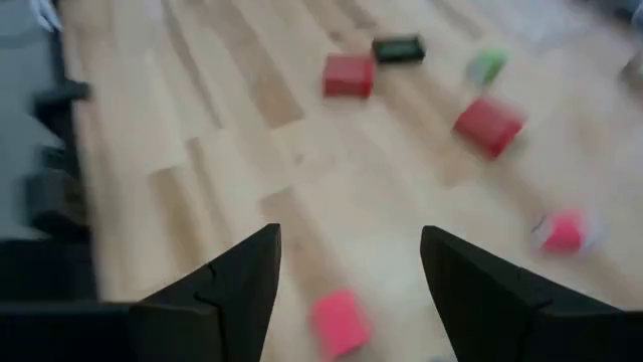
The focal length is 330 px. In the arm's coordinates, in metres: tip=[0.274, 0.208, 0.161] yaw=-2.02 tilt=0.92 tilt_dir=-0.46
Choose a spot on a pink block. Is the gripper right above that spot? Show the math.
Pink block: at (338, 318)
Going straight down, the gripper lands at: (334, 316)
Error right in the picture ≈ 0.002 m
Error up in the picture ≈ -0.001 m
Picture right, in the arm's axes = (cos(yaw), sin(yaw)) = (cos(-2.02), sin(-2.02)) = (-0.434, -0.901)
Picture up, in the arm's axes = (-sin(yaw), cos(yaw)) = (0.901, -0.434)
Move = error right · picture right + error up · picture up = 0.002 · (-0.434, -0.901) + (-0.001) · (0.901, -0.434) = (-0.002, -0.001) m
Goal = tip + move = (0.274, 0.208) + (-0.002, -0.001) = (0.272, 0.207) m
Length of the move = √((-0.002)² + (-0.001)²) = 0.002 m
Lined up (within 0.02 m)? 0.002 < 0.02, so yes
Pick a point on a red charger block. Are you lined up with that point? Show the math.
Red charger block: at (349, 70)
Going straight down, the gripper lands at: (334, 316)
Error right in the picture ≈ 0.022 m
Error up in the picture ≈ 0.260 m
Picture right, in the arm's axes = (cos(yaw), sin(yaw)) = (cos(-2.02), sin(-2.02)) = (-0.434, -0.901)
Picture up, in the arm's axes = (-sin(yaw), cos(yaw)) = (0.901, -0.434)
Move = error right · picture right + error up · picture up = 0.022 · (-0.434, -0.901) + 0.260 · (0.901, -0.434) = (0.225, -0.133) m
Goal = tip + move = (0.274, 0.208) + (0.225, -0.133) = (0.499, 0.075) m
Length of the move = √(0.225² + (-0.133)²) = 0.261 m
Lined up (within 0.02 m)? 0.261 ≥ 0.02, so no
